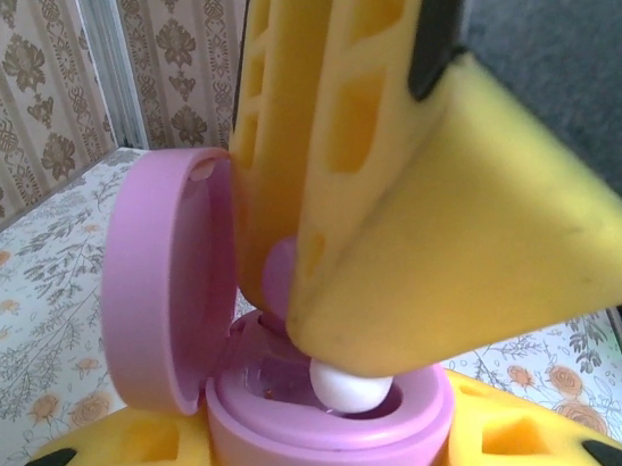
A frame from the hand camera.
shallower of the spot at pixel x=340, y=355 and the spot at pixel x=477, y=156 - the spot at pixel x=477, y=156
the earbud @ x=349, y=387/the spot at pixel x=99, y=206 closer to camera - the earbud @ x=349, y=387
the spot at pixel x=130, y=43 depth estimate - 716 millimetres
estimated 3D distance, the spot at pixel x=345, y=283 to the spot at pixel x=477, y=156 - 18 millimetres
